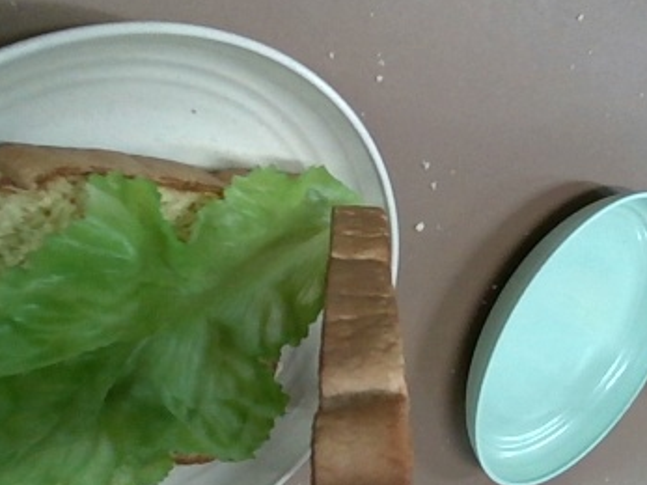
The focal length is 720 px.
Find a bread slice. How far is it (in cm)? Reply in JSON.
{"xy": [358, 433], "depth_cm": 14.3}
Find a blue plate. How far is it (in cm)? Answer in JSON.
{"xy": [578, 323], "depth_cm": 46.2}
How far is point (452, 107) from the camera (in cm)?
31.3
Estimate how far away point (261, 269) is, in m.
0.232
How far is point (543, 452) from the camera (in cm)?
47.4
